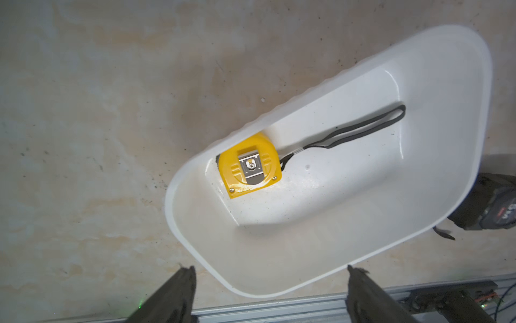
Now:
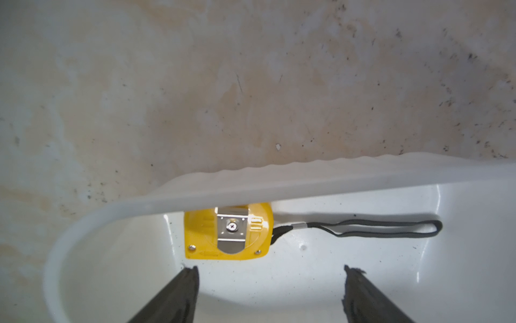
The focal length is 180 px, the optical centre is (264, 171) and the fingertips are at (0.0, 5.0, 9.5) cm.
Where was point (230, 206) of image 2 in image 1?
[245, 151]
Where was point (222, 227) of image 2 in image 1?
[245, 168]
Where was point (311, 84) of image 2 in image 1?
[269, 42]
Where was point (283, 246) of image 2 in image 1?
[293, 171]
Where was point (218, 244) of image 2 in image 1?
[247, 181]
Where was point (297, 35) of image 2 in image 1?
[245, 9]
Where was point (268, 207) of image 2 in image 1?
[270, 144]
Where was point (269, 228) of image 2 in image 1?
[276, 158]
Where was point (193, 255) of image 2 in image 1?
[234, 194]
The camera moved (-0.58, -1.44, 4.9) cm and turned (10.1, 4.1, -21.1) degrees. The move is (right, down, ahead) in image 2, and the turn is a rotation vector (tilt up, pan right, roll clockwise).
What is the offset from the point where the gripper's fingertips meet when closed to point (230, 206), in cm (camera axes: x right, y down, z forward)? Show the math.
Same point in image 1: (245, 151)
Lens distortion: small, but non-square pixels can throw off triangulation
Depth ~ 10.4 cm
Right of the camera = (x - centre x) * depth / focal length = (230 - 264) * 10.4 / 180 = -2.0 cm
Down from the camera = (y - centre y) * depth / focal length = (206 - 171) * 10.4 / 180 = 2.0 cm
Offset = (right, down, depth) - fingertips = (-2.0, 2.0, 10.4) - (0.0, 5.0, 9.5) = (-2.0, -3.0, 0.9) cm
Between the fingers? no
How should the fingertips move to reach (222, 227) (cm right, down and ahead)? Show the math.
Same point in image 1: (245, 168)
Lens distortion: small, but non-square pixels can throw off triangulation
Depth ~ 10.8 cm
Right of the camera ~ -2.5 cm
Down from the camera ~ 3.1 cm
Offset = (right, down, depth) - fingertips = (-2.5, 3.1, 10.8) - (0.0, 5.0, 9.5) = (-2.5, -1.9, 1.3) cm
Between the fingers? no
